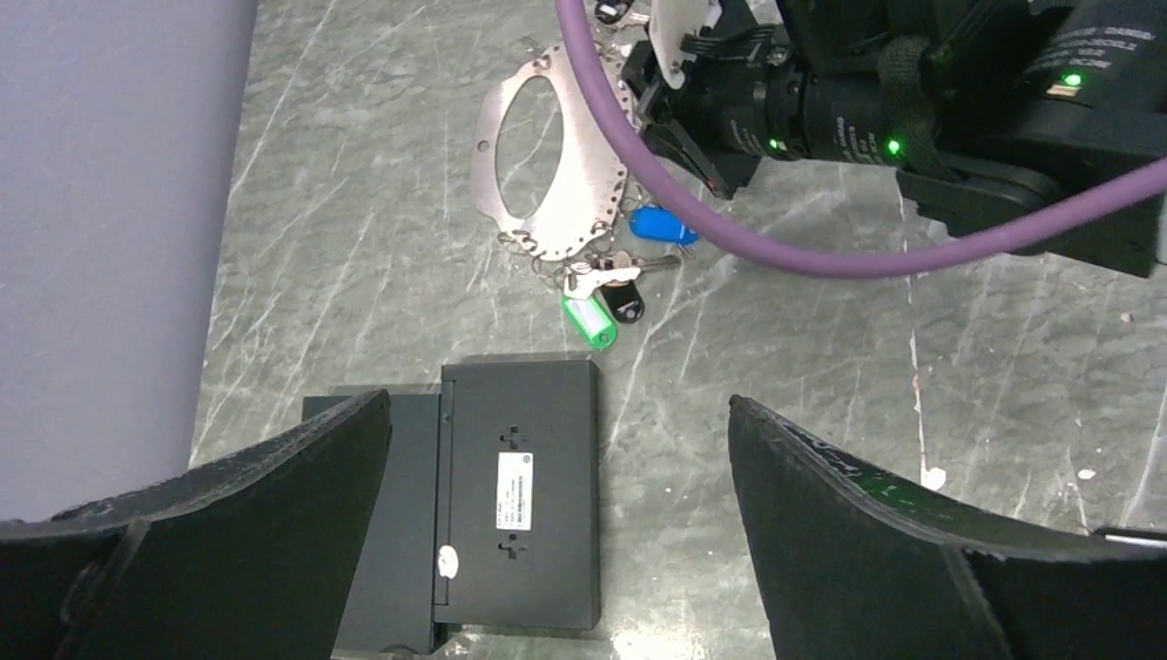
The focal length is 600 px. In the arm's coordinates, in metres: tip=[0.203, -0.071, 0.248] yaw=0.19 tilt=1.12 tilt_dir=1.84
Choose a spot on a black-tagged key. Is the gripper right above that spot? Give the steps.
Black-tagged key: pixel (621, 296)
Going straight down, the gripper lands at: (627, 443)
Offset right in the image ≈ -0.004 m
Offset up in the image ≈ 0.096 m
Image right, in the arm's axes = (cos(yaw), sin(yaw)) = (cos(0.19), sin(0.19)) = (0.982, 0.189)
Image up, in the arm's axes = (-sin(yaw), cos(yaw)) = (-0.189, 0.982)
Move = offset right · image right + offset up · image up = -0.004 · (0.982, 0.189) + 0.096 · (-0.189, 0.982) = (-0.022, 0.094) m
Goal = tip + move = (0.203, -0.071) + (-0.022, 0.094) = (0.181, 0.023) m
Length of the move = √((-0.022)² + 0.094²) = 0.097 m
Lined up (within 0.02 m)? 0.097 ≥ 0.02, so no
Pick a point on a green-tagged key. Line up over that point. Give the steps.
Green-tagged key: pixel (589, 316)
Going straight down, the gripper lands at: (627, 443)
Offset right in the image ≈ -0.025 m
Offset up in the image ≈ 0.083 m
Image right, in the arm's axes = (cos(yaw), sin(yaw)) = (cos(0.19), sin(0.19)) = (0.982, 0.189)
Image up, in the arm's axes = (-sin(yaw), cos(yaw)) = (-0.189, 0.982)
Move = offset right · image right + offset up · image up = -0.025 · (0.982, 0.189) + 0.083 · (-0.189, 0.982) = (-0.040, 0.077) m
Goal = tip + move = (0.203, -0.071) + (-0.040, 0.077) = (0.163, 0.006) m
Length of the move = √((-0.040)² + 0.077²) = 0.087 m
Lined up to begin with (within 0.02 m)? 0.087 ≥ 0.02, so no
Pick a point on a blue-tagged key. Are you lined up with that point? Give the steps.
Blue-tagged key: pixel (654, 226)
Going straight down, the gripper lands at: (627, 443)
Offset right in the image ≈ 0.019 m
Offset up in the image ≈ 0.143 m
Image right, in the arm's axes = (cos(yaw), sin(yaw)) = (cos(0.19), sin(0.19)) = (0.982, 0.189)
Image up, in the arm's axes = (-sin(yaw), cos(yaw)) = (-0.189, 0.982)
Move = offset right · image right + offset up · image up = 0.019 · (0.982, 0.189) + 0.143 · (-0.189, 0.982) = (-0.008, 0.144) m
Goal = tip + move = (0.203, -0.071) + (-0.008, 0.144) = (0.195, 0.073) m
Length of the move = √((-0.008)² + 0.144²) = 0.144 m
Lined up (within 0.02 m)? 0.144 ≥ 0.02, so no
